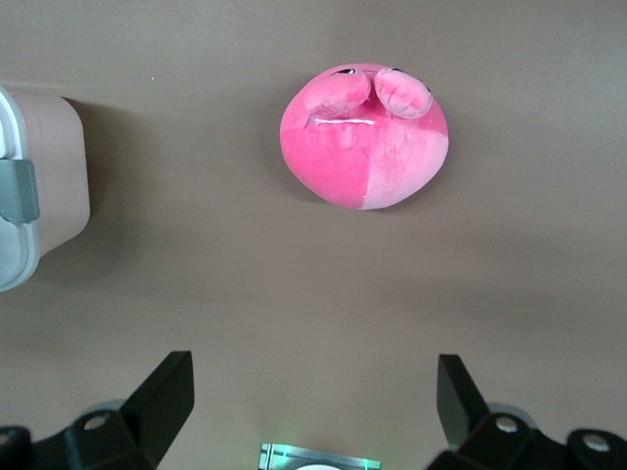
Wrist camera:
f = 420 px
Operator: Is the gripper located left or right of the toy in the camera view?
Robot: left
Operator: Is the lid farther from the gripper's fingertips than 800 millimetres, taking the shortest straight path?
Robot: No.
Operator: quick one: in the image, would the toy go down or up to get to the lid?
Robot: down
